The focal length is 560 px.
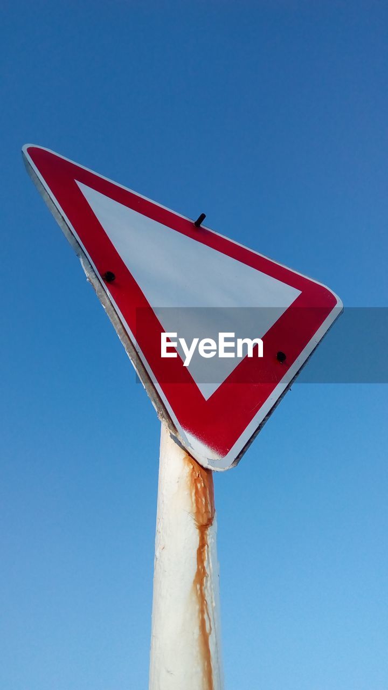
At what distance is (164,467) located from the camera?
101cm

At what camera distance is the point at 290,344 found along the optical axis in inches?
46.3

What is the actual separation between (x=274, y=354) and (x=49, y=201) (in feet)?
1.84

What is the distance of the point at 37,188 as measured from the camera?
1.20 m

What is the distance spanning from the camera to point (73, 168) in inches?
49.8

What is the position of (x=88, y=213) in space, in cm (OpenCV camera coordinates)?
(-22, -27, 118)

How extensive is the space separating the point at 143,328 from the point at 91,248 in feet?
0.69

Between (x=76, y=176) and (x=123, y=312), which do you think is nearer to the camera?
(x=123, y=312)

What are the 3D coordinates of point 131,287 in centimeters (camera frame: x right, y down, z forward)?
(-12, -11, 108)

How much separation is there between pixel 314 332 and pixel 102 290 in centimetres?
48

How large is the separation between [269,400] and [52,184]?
0.64 m

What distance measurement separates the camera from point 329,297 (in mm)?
1353

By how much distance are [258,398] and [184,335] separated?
186 mm

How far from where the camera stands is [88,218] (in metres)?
1.17

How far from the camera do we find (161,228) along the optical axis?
1.28 meters

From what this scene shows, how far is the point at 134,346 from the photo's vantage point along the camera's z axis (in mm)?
1009

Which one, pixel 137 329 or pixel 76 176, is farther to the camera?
pixel 76 176

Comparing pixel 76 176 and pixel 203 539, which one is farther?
pixel 76 176

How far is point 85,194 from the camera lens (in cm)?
122

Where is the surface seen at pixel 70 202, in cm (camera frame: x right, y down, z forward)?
(-26, -30, 118)

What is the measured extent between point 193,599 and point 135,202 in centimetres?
87
